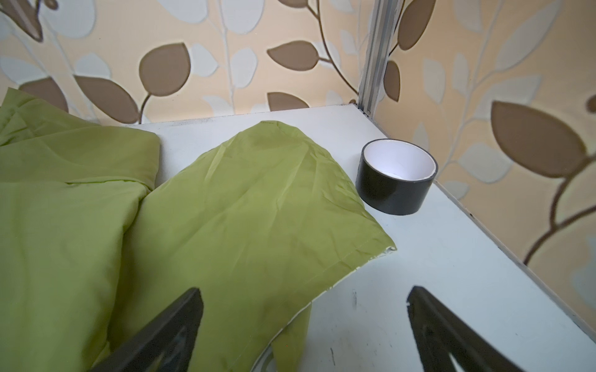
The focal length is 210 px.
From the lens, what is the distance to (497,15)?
10.06 inches

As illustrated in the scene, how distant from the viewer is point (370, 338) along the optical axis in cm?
16.3

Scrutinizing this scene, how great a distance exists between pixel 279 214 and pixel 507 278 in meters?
0.223

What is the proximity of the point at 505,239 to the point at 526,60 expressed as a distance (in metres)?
0.206

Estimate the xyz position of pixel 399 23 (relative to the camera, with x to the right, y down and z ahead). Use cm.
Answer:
(18.7, -29.5, 41.6)

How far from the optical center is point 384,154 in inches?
10.86

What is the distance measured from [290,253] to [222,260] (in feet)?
0.187

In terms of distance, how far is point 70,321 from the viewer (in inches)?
4.36

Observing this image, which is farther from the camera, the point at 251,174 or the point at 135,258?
the point at 251,174

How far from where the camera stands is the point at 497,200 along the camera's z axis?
284mm

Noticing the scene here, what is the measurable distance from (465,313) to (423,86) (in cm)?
34.5

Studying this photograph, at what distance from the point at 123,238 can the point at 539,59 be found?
16.94 inches

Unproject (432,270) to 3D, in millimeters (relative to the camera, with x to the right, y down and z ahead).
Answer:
(123, 82, 203)

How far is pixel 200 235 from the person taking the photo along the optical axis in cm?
18.6

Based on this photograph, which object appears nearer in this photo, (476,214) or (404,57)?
(476,214)

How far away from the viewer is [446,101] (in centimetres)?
33.9

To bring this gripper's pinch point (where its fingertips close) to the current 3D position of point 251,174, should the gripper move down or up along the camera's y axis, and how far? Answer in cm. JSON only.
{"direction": "up", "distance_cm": 5.7}

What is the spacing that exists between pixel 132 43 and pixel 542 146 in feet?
2.020

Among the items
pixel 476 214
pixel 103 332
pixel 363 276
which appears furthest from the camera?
pixel 476 214

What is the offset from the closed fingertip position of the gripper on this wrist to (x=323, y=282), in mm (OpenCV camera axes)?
(16, 27, 77)

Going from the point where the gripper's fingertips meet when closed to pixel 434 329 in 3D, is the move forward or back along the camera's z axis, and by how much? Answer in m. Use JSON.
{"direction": "back", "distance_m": 0.018}

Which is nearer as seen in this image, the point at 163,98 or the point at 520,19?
the point at 520,19

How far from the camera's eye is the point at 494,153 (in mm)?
280

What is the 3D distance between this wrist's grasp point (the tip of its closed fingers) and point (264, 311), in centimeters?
8.1

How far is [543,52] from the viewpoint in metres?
0.221

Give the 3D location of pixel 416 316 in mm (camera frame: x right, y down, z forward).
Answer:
(47, 54, 89)

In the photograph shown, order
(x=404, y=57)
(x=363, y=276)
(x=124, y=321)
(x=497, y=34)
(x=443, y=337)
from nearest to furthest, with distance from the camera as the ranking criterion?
(x=443, y=337), (x=124, y=321), (x=363, y=276), (x=497, y=34), (x=404, y=57)
